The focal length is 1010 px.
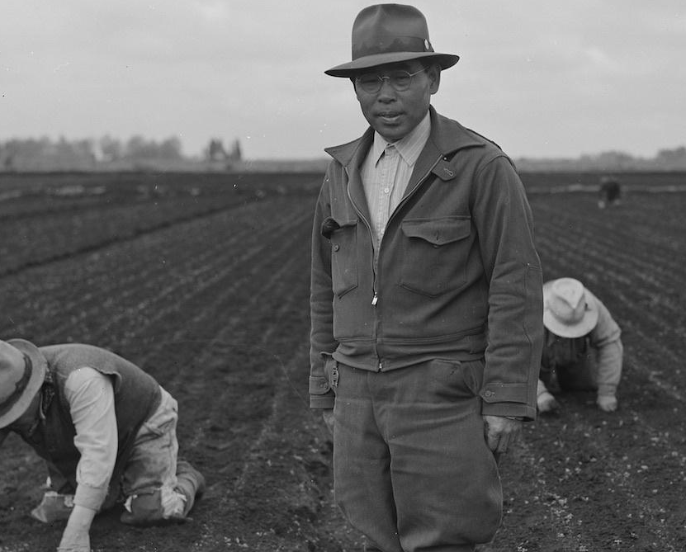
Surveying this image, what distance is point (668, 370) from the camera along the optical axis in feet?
25.3

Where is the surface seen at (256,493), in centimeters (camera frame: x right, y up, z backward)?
(-46, -116, -536)

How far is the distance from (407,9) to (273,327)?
25.3 ft

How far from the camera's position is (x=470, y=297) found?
2.72 m

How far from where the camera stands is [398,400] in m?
2.67

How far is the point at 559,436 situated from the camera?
239 inches

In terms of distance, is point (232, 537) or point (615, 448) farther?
point (615, 448)

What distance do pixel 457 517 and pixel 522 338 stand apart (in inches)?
20.0

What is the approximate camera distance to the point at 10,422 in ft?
13.5

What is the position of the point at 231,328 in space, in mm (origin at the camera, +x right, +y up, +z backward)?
(-1115, -535, -10234)

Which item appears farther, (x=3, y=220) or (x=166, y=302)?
(x=3, y=220)

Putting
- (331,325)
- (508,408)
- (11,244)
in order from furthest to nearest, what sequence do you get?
(11,244) > (331,325) > (508,408)

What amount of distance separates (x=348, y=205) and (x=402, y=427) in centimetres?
63

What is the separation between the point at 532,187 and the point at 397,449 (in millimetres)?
44793

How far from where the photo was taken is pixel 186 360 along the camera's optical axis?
868cm

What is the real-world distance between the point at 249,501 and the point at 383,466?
260cm

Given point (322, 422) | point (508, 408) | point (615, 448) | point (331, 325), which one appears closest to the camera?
point (508, 408)

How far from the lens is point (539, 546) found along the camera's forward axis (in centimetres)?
445

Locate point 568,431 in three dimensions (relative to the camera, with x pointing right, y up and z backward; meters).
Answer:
(1.40, -0.97, -6.14)

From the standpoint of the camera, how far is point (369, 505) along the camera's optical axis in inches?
110

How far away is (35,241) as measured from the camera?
20.1 m

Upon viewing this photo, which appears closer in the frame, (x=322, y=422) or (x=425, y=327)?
(x=425, y=327)

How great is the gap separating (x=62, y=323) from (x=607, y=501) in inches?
280
